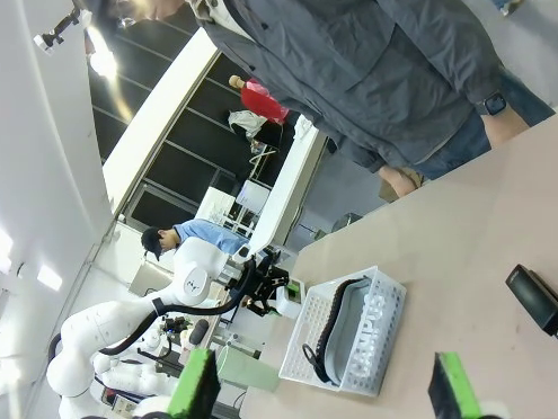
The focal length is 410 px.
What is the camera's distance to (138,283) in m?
6.499

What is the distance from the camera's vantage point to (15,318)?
382.6 cm

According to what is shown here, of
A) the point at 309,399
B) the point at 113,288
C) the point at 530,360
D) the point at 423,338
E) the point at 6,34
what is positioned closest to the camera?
the point at 530,360

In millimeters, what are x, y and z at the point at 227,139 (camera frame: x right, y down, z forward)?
(-870, -1185, 6800)

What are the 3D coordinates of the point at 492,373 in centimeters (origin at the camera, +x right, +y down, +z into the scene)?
(26.6, 20.1, 43.7)

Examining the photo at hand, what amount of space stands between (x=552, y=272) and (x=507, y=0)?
2.342m

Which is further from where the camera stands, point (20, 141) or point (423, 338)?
point (20, 141)

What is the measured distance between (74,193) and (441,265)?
15.752 ft

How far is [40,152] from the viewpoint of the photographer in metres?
3.215

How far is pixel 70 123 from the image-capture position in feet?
11.998

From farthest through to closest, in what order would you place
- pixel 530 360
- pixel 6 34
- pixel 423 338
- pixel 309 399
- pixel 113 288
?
pixel 113 288 → pixel 6 34 → pixel 309 399 → pixel 423 338 → pixel 530 360

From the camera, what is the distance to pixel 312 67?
26.95 inches

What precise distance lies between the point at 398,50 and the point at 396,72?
4.0cm

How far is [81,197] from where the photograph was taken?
16.059 ft

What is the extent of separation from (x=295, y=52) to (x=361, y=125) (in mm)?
187

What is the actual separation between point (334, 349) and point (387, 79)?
0.477 meters

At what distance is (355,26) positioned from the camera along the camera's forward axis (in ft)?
1.990

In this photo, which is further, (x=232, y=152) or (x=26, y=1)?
(x=232, y=152)

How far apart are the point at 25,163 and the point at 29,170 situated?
0.160 m

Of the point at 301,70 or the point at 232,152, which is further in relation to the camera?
the point at 232,152

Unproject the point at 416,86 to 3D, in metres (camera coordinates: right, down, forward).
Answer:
(0.232, -0.213, 0.656)

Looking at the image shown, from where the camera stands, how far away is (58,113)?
3.283m

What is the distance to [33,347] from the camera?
4759 millimetres
